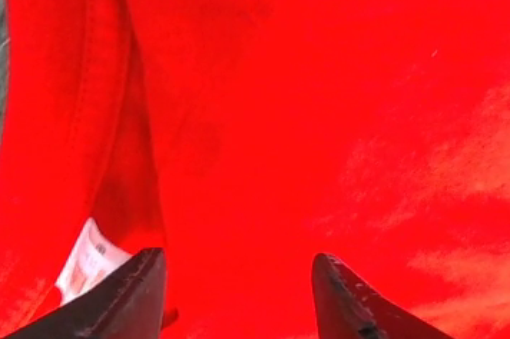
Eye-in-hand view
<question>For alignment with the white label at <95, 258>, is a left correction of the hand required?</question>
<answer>Yep</answer>
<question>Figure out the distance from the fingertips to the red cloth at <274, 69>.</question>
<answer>5.3 cm</answer>
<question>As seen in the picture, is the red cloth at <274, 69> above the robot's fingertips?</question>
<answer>Yep</answer>
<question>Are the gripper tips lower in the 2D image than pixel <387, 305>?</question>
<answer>Nope</answer>
